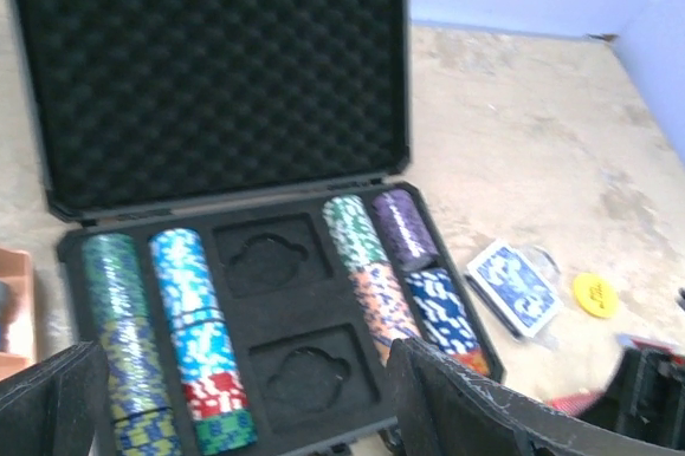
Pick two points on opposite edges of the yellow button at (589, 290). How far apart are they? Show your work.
Actual size ≈ 5.4 cm
Edges: (576, 277), (613, 313)
Size in the image = sqrt((613 - 576)^2 + (313 - 277)^2) = 52 px
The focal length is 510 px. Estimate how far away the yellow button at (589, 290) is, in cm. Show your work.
Depth = focal length * actual size / size in the image = 510 * 5.4 / 52 = 53.0 cm
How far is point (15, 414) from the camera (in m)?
0.10
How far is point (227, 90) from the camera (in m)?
0.43
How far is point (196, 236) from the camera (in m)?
0.40
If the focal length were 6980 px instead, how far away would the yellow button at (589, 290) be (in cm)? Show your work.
Depth = focal length * actual size / size in the image = 6980 * 5.4 / 52 = 724.8 cm
